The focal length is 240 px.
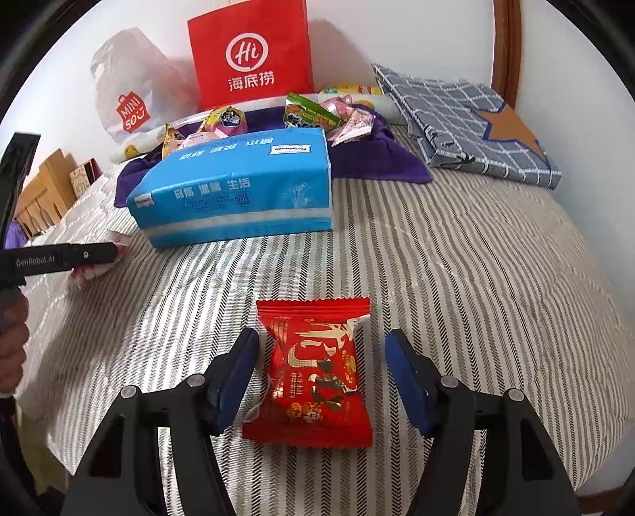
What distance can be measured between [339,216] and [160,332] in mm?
156

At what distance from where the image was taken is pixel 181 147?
0.752 feet

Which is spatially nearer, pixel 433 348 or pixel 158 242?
pixel 433 348

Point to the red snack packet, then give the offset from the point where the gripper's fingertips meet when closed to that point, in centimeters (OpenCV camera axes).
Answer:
[314,373], offset (-0.5, 0.7, -3.2)

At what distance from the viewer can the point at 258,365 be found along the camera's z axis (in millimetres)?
115

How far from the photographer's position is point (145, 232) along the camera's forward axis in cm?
15.9

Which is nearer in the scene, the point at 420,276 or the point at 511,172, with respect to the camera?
the point at 420,276

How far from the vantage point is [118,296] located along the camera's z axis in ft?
0.48

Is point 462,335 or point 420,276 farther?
point 420,276

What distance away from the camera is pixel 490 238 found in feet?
0.56

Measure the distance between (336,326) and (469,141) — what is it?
0.30 meters

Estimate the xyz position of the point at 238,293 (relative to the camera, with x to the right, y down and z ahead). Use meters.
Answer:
(-0.052, 0.015, 0.144)

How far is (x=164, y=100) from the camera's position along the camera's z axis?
1.089 feet

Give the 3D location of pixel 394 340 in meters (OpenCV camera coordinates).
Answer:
(0.032, 0.032, 0.103)

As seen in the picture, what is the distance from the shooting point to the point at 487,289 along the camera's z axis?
0.14m

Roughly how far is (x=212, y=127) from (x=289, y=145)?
0.678ft

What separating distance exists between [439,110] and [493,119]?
115 millimetres

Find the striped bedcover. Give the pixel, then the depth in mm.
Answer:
(476, 278), 144 mm

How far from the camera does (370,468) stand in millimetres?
82
